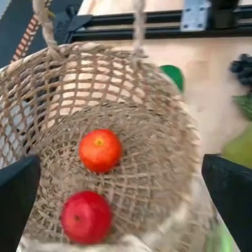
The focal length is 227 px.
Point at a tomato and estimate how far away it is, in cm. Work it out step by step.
Position in the image: (100, 148)
Edges: (83, 163), (117, 137)
Span in pixels = sqrt((117 - 83)**2 + (163 - 137)**2) = 43 px
Physical span ~ 7.3 cm
Depth = focal length * physical span / span in pixels = 227 * 7.3 / 43 = 38.5 cm
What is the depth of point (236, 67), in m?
0.43
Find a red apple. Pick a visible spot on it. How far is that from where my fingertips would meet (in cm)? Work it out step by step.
Where the fingertips would meet: pixel (121, 167), depth ~ 11.0 cm
Red apple: pixel (87, 215), depth ~ 33.1 cm
Forward = object depth - fingertip depth = 33.1 - 11.0 = 22.1 cm
Right of the fingertips ~ -3.0 cm
Down from the fingertips ~ 10.8 cm
Straight-line distance = sqrt(forward**2 + right**2 + down**2) = sqrt(22.1**2 + (-3.0)**2 + 10.8**2) = 24.8 cm
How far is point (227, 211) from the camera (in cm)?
8.8
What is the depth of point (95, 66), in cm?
34.8
